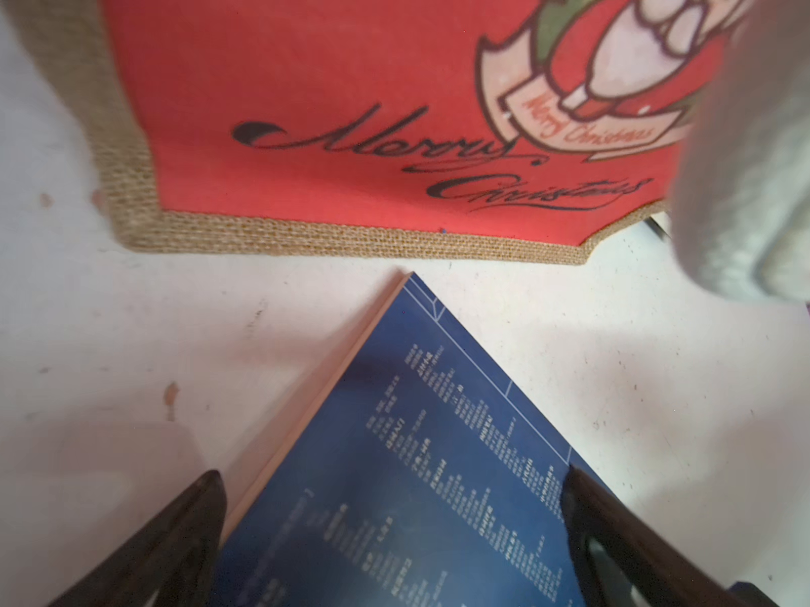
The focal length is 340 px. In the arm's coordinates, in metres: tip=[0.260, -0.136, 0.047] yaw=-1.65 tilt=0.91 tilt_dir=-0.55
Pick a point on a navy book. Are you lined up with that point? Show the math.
Navy book: at (403, 502)
Where the gripper would land if it went straight down: (351, 476)
Error right in the picture ≈ 0.022 m
Error up in the picture ≈ -0.010 m
Picture right, in the arm's axes = (cos(yaw), sin(yaw)) = (cos(-1.65), sin(-1.65)) = (-0.079, -0.997)
Picture up, in the arm's axes = (-sin(yaw), cos(yaw)) = (0.997, -0.079)
Move = error right · picture right + error up · picture up = 0.022 · (-0.079, -0.997) + (-0.010) · (0.997, -0.079) = (-0.012, -0.021) m
Target = tip + move = (0.260, -0.136) + (-0.012, -0.021) = (0.248, -0.157) m
Length of the move = √((-0.012)² + (-0.021)²) = 0.024 m
Lined up (within 0.02 m)? 0.024 ≥ 0.02, so no
